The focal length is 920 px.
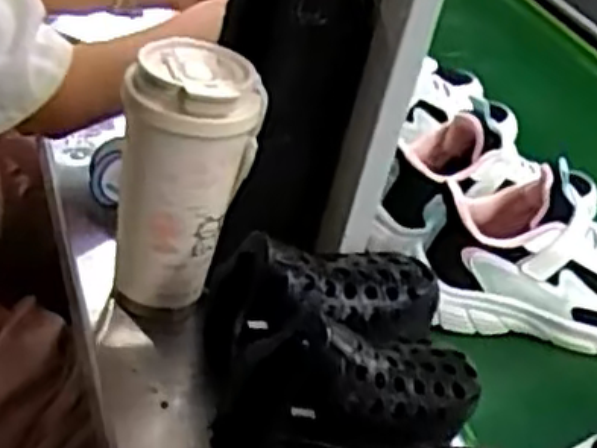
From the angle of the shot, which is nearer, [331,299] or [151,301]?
[331,299]

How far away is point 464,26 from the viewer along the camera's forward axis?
1.165m

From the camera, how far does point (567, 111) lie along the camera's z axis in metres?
1.292

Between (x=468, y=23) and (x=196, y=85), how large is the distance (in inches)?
27.26

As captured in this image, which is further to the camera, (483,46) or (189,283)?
(483,46)

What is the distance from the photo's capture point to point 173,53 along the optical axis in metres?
0.586

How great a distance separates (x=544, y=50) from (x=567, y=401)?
0.566 meters

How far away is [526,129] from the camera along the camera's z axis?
4.367 feet

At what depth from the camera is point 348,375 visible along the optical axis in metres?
0.487

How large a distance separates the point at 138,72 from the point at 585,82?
829mm

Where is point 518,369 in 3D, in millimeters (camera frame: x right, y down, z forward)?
(182, 121, 771)

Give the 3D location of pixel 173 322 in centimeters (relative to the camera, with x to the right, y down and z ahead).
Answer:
(-9.1, 7.2, 66.4)

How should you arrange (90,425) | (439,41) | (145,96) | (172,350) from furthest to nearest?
(439,41)
(90,425)
(172,350)
(145,96)

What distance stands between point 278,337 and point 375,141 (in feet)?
0.584

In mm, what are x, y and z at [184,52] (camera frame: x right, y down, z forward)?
(-74, -111, 601)

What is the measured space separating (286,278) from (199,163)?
8.9 cm

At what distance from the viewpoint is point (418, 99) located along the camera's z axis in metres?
0.924

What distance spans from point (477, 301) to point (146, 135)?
316 mm

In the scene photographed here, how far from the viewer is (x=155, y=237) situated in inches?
24.13

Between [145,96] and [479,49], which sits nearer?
[145,96]

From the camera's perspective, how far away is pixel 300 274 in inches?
22.06

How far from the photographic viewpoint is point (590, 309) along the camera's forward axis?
752 millimetres

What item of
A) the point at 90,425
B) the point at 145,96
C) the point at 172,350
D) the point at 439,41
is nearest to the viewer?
the point at 145,96
